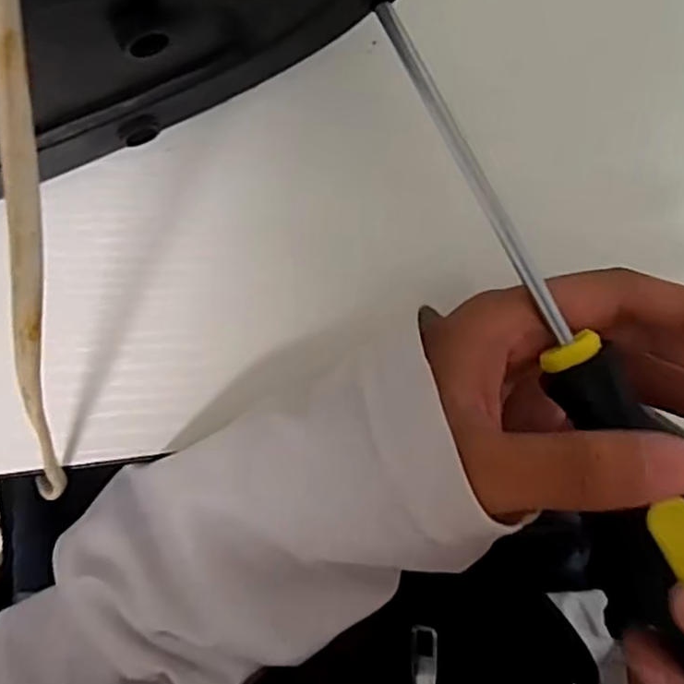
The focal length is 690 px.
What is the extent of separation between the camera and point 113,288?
228mm

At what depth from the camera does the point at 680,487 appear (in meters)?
0.160

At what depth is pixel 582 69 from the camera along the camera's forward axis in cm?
24.2

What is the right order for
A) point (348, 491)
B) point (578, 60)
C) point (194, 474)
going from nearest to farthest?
point (348, 491), point (194, 474), point (578, 60)

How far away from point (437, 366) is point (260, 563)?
82 millimetres

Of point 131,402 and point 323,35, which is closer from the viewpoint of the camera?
point 323,35

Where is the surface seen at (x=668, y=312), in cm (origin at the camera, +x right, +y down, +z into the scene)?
(9.1, -0.9, 18.7)

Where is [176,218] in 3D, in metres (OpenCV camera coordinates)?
(-0.054, -0.042, 0.228)

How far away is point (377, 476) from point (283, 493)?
0.092ft

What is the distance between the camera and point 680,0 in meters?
0.238

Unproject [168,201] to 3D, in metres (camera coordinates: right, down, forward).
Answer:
(-0.057, -0.047, 0.227)

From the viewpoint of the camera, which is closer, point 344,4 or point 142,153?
point 344,4

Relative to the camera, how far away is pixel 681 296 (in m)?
0.185

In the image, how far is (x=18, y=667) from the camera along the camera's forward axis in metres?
0.262

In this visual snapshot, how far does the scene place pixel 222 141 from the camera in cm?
22.7

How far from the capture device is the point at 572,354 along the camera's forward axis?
0.185 m

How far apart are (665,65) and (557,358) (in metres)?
0.137

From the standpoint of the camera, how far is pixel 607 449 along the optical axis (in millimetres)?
164

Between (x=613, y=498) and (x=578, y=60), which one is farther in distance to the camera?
(x=578, y=60)

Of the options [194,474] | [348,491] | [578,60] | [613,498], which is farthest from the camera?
[578,60]

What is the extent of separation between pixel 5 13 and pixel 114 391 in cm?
16.1

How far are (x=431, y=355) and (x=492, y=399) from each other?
0.021 m

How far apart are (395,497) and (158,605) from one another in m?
0.090
